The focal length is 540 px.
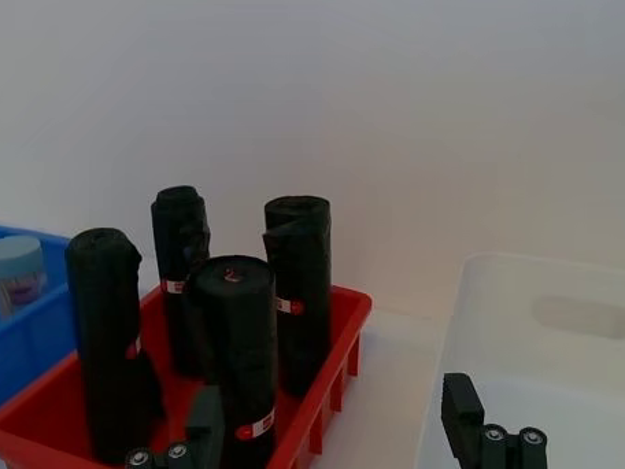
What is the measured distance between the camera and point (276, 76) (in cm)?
51.2

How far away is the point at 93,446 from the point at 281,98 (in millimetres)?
335

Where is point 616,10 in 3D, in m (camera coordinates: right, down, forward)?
(0.226, -0.167, 0.393)

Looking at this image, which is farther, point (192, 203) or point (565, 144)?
point (565, 144)

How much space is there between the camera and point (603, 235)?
1.497 ft

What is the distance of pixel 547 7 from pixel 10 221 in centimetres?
68.6

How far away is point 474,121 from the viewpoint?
18.12 inches

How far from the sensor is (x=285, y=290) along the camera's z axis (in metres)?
0.39

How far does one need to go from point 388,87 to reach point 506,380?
0.27 m

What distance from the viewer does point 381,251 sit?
54.3cm

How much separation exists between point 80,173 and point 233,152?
0.713 feet

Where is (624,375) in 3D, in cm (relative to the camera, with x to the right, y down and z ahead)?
(24.5, 11.0, 41.8)

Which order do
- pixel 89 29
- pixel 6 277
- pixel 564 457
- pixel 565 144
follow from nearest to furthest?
pixel 564 457, pixel 565 144, pixel 6 277, pixel 89 29

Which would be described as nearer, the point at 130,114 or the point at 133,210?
the point at 130,114

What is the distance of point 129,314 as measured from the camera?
333 mm

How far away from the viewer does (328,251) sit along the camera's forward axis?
0.40 metres

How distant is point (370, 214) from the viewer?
53.1 cm

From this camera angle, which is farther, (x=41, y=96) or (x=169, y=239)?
(x=41, y=96)

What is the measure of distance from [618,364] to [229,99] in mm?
418

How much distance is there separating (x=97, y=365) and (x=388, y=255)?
30.0 centimetres

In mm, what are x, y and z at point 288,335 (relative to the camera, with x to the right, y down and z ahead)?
(-18, 76, 408)

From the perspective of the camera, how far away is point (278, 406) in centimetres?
42.3

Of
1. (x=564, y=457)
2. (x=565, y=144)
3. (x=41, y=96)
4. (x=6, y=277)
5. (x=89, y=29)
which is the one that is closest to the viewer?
(x=564, y=457)
